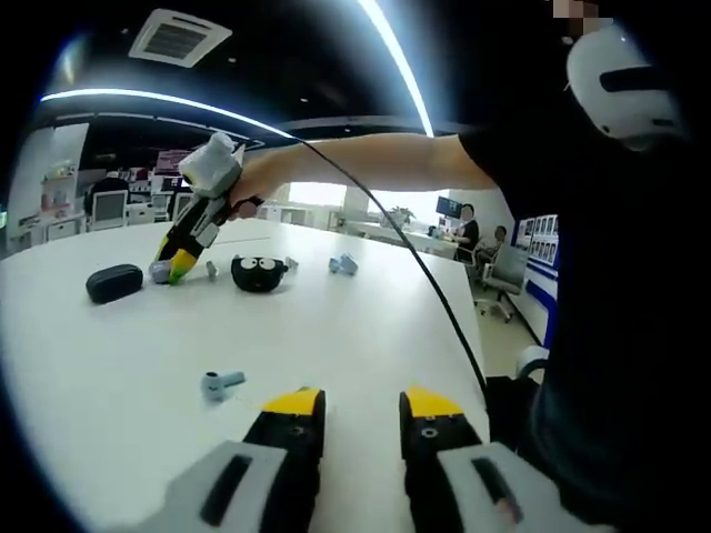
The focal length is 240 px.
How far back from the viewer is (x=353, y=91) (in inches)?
108.42

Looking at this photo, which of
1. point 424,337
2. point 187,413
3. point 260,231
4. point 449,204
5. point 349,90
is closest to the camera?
point 187,413

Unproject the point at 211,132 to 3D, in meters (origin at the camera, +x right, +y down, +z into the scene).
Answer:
(-3.689, -3.651, 4.024)

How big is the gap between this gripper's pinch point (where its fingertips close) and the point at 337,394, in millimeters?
34

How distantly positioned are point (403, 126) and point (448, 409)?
4675 millimetres

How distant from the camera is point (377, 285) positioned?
1.267ft

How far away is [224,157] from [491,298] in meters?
3.542

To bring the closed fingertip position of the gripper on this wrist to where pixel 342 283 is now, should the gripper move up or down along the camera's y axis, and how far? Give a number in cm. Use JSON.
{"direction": "up", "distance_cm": 4.6}

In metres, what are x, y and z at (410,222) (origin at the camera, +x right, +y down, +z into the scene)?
(0.680, -0.807, 3.135)

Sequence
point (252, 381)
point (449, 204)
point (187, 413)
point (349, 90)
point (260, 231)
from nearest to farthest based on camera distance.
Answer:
point (187, 413), point (252, 381), point (260, 231), point (349, 90), point (449, 204)

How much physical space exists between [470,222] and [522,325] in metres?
1.739

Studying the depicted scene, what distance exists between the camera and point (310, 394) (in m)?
0.096

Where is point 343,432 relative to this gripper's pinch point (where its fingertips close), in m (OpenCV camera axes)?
(-0.007, 0.035, -0.012)

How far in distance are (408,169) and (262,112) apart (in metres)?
4.902

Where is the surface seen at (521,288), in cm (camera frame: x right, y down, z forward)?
(210.7, 9.5, 256.8)

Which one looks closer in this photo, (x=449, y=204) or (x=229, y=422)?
(x=229, y=422)

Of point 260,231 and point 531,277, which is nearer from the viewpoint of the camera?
point 260,231

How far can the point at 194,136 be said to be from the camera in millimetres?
4000

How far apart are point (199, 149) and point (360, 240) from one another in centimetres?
72.8

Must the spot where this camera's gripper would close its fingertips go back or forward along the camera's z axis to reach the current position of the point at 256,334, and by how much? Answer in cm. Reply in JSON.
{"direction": "forward", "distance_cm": 6.3}

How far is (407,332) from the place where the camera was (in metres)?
0.246

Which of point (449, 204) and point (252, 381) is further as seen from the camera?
point (449, 204)

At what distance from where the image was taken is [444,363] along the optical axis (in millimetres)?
197

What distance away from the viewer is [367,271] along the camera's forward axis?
1.541 ft

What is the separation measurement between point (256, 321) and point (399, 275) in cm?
32.7

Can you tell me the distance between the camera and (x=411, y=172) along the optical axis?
29.4 cm

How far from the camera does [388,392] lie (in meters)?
0.152
